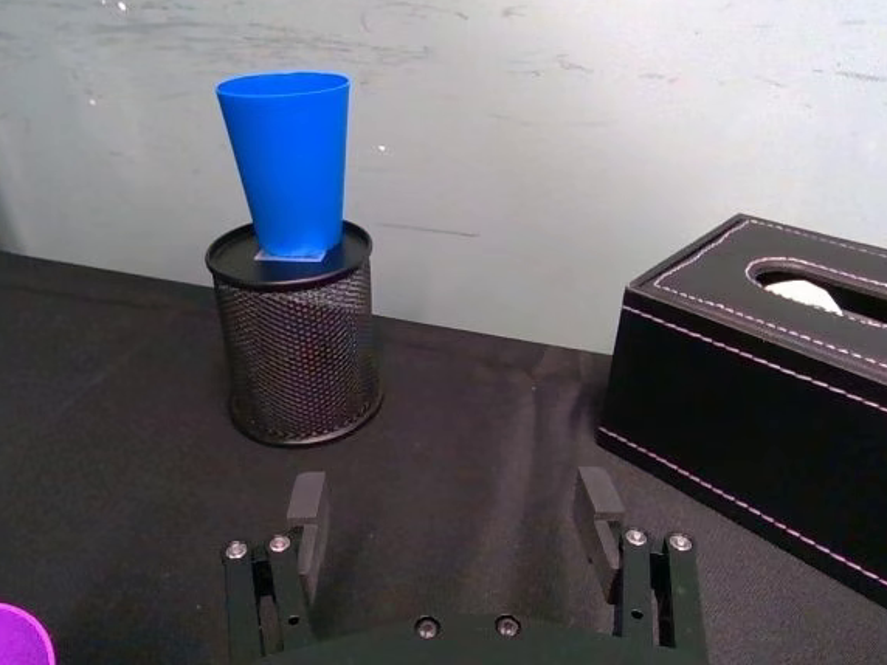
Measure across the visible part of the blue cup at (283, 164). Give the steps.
Real span ≈ 9.7 cm
Edge pixels: (283, 72), (283, 259)
Apparent span = 259 − 72 = 187 px
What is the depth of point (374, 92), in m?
0.640
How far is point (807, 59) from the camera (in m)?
0.491
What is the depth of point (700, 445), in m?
0.275
